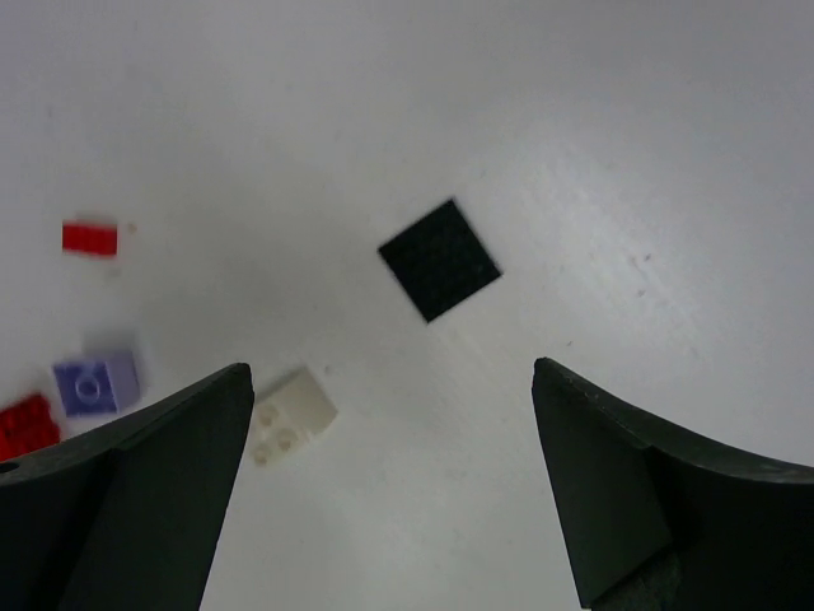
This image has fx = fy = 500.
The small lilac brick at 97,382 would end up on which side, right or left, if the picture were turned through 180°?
right
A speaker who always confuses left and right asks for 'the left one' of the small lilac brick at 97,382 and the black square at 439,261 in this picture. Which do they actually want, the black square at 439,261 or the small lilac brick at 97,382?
the black square
